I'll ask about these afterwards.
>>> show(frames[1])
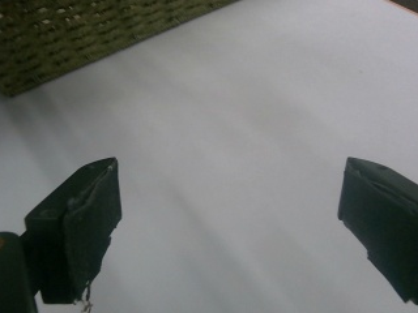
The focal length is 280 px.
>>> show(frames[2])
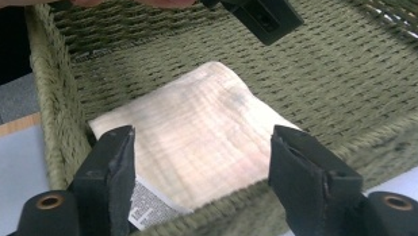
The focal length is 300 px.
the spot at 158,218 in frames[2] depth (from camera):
20.1 cm
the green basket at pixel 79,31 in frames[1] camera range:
26.2 cm
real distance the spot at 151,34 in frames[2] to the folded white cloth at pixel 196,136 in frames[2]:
17.0 cm
